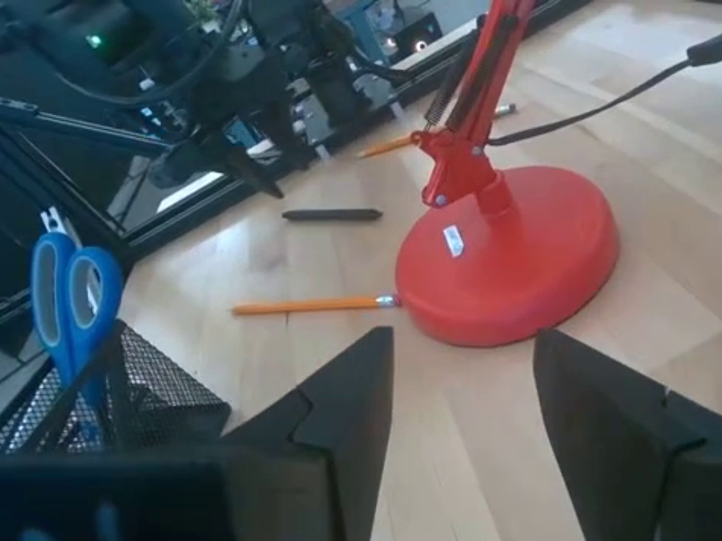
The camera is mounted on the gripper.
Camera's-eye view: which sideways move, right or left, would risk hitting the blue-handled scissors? left
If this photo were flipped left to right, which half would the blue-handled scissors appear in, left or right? right
